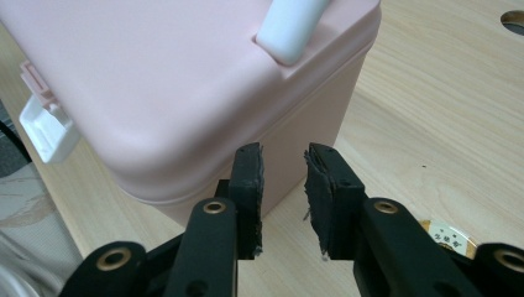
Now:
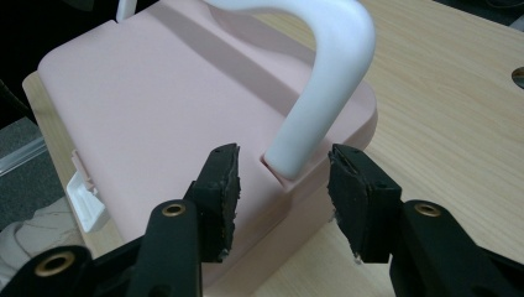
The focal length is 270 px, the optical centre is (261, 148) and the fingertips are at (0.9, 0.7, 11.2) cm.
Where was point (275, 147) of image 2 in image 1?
[271, 22]
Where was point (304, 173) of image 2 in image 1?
[302, 60]
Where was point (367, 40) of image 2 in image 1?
out of view
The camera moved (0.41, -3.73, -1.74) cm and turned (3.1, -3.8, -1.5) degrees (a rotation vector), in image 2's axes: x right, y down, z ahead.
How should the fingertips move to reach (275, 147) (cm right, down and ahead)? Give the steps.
Match in image 1: (271, 22)
Lens distortion: small
Corrected for the turn = (271, 22) rotated by (-3.1, 3.8, 1.5) degrees = (292, 39)
Disparity in y = 39 - 147 = -108 px
Pixels from centre = 39 - 148 = -109 px
Depth = (focal length * move down - pixels from centre * move ahead) / disparity = (270 * (-3.73) - (-109) * (-1.74)) / (-108) = (-1007.1 - 189.66) / (-108) = -1196.76 / (-108) = 11.1 cm
Right of the camera = (x - centre x) * depth / focal length = (275 - 261) * 11.1 / 270 = 0.6 cm
Down from the camera = (y - centre y) * depth / focal length = (147 - 148) * 11.1 / 270 = 0.0 cm
From the fingertips = (right, down, depth) - fingertips = (0.6, 0.0, 11.1) - (0.9, 0.7, 11.2) = (-0.3, -0.7, -0.1) cm
Between the fingers? yes
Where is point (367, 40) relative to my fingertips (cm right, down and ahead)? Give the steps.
Match in image 1: out of view, so can't triangulate
Estimated depth ~ 9.9 cm
Right of the camera = (x - centre x) * depth / focal length = (367 - 261) * 9.9 / 270 = 3.9 cm
Down from the camera = (y - centre y) * depth / focal length = (40 - 148) * 9.9 / 270 = -4.0 cm
From the fingertips = (right, down, depth) - fingertips = (3.9, -4.0, 9.9) - (0.9, 0.7, 11.2) = (3.0, -4.7, -1.3) cm
Between the fingers? no
